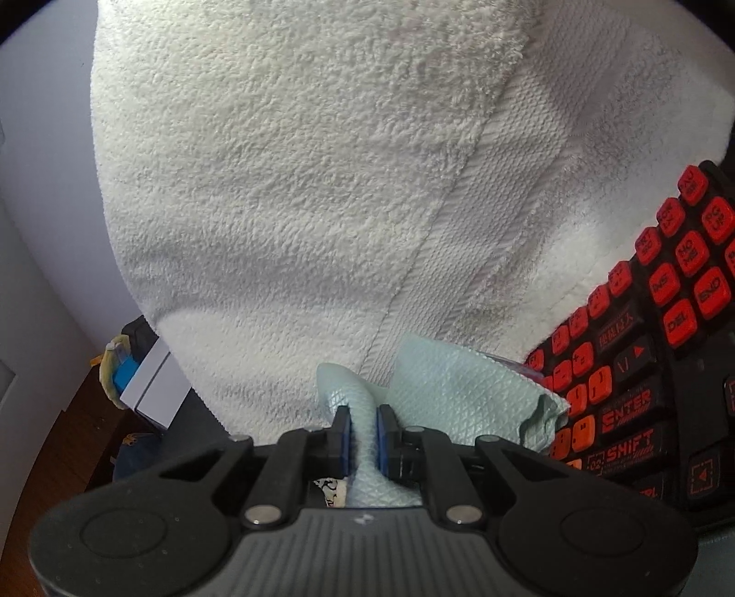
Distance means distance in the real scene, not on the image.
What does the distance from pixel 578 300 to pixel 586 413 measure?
69mm

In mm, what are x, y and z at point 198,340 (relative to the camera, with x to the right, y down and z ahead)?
(-185, 9, 350)

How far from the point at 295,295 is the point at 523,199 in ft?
0.620

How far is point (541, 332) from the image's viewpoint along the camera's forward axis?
198 mm

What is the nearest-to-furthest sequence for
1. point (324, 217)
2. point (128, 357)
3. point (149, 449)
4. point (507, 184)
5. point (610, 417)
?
point (610, 417) → point (507, 184) → point (324, 217) → point (149, 449) → point (128, 357)

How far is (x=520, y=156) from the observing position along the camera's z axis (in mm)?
146

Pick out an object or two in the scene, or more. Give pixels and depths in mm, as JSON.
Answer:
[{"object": "cloth", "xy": [460, 395], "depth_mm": 131}]

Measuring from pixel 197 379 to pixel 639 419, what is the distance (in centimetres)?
40.2

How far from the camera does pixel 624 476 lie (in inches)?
3.56

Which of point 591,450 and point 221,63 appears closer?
point 591,450

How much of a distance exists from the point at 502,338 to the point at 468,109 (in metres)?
0.163

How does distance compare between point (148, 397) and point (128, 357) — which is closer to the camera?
point (148, 397)

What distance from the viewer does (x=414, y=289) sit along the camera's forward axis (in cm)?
23.0

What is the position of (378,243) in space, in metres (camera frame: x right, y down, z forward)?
(0.009, -0.057, 0.214)

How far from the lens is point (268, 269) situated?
0.252 meters

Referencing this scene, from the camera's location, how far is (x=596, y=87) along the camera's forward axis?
0.101 metres

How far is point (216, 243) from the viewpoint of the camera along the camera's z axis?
0.241 m

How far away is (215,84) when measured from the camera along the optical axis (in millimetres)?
155
